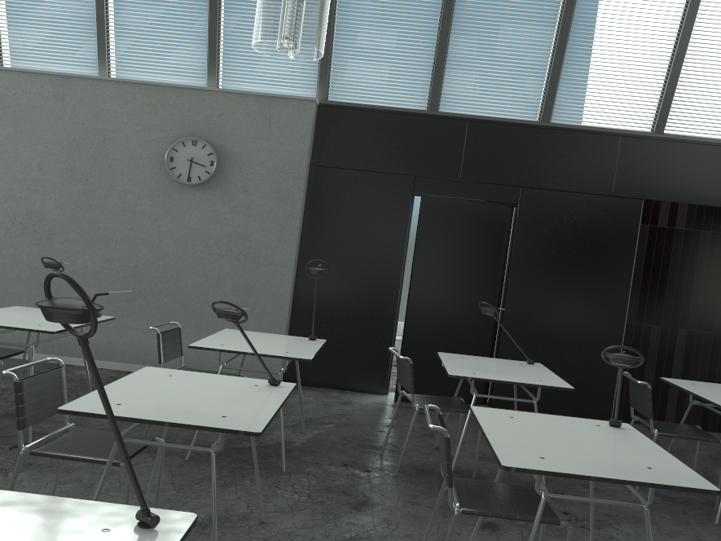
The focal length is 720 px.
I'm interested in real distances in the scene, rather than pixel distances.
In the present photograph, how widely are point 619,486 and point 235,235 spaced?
3.63 meters

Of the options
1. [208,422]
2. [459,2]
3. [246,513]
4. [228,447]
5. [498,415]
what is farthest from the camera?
[459,2]

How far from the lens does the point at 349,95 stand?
21.2ft

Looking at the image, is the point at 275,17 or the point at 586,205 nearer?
the point at 275,17

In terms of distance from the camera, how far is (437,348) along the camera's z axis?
6.34 meters

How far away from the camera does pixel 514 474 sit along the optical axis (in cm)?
450

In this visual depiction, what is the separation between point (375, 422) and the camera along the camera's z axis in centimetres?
546

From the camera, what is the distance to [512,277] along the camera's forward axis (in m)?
6.42

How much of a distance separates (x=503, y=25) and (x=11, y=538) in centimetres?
572

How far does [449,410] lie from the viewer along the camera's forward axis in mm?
4253

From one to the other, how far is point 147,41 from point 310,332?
2.95 m

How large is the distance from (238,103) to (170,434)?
302cm

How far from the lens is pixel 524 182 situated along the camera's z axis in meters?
6.37

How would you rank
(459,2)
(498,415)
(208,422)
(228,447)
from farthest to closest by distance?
(459,2) > (228,447) > (498,415) > (208,422)

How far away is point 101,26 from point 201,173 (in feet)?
5.26

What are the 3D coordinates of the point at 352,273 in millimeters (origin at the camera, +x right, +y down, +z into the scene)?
(-73, 26, 6465)

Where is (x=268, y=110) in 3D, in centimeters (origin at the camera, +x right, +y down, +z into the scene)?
(-80, -139, 626)

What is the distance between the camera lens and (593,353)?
6420mm

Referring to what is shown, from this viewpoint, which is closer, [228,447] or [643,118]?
[228,447]

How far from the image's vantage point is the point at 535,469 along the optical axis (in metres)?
2.32

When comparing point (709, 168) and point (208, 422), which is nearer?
point (208, 422)

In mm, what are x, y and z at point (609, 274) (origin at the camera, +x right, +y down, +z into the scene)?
(2201, 40, 6381)

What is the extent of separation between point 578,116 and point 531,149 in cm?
51
